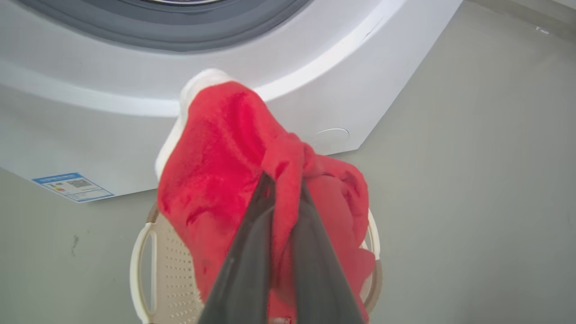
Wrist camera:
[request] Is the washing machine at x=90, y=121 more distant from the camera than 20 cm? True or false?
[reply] true
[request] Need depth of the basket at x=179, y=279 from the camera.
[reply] 34.1 cm
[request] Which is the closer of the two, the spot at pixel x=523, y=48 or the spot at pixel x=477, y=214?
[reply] the spot at pixel x=477, y=214
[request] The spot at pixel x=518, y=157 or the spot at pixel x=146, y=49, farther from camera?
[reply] the spot at pixel x=518, y=157
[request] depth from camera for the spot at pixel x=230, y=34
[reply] 23.8 cm
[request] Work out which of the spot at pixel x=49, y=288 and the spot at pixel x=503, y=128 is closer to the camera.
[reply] the spot at pixel x=49, y=288
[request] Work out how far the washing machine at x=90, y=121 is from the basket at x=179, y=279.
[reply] 25.5 cm
